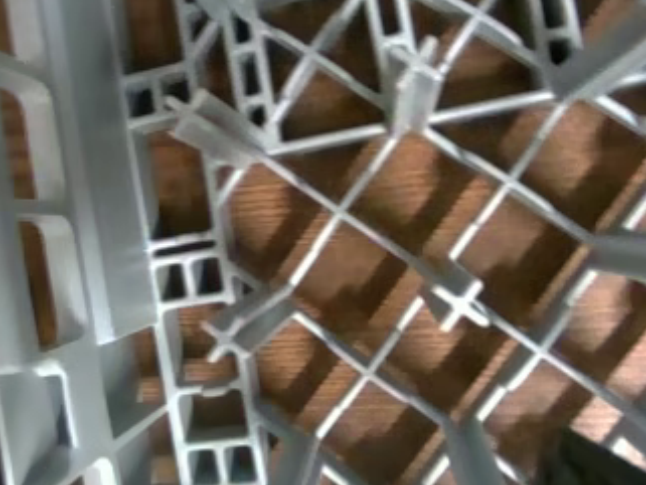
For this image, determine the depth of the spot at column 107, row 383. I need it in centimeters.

Maybe 20.7 centimeters.

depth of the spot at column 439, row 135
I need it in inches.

Approximately 9.2 inches.

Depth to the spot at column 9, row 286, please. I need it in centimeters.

Somewhere near 15.0 centimeters.

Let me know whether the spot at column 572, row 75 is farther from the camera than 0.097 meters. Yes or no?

yes

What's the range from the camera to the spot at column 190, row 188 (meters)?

The depth is 0.245 meters.

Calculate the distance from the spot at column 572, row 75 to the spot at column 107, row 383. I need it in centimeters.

My estimate is 17.1 centimeters.

